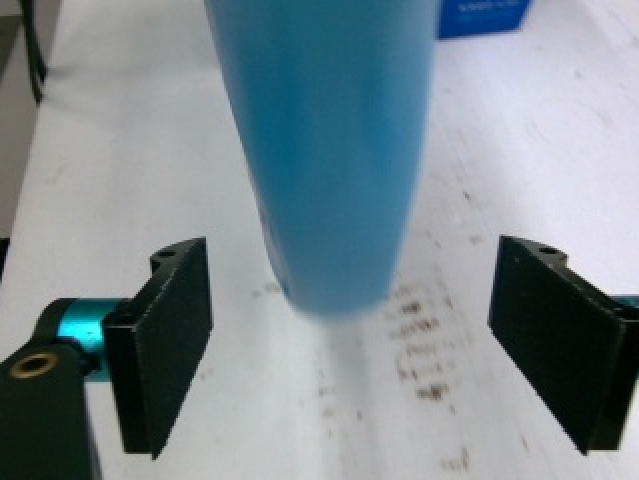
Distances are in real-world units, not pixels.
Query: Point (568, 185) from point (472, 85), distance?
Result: 103 mm.
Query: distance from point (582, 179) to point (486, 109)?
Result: 80 mm.
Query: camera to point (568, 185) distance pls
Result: 283 mm.
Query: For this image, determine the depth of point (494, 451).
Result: 209 mm.
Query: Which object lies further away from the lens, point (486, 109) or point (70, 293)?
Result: Point (486, 109).
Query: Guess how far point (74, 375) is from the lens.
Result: 59 mm.
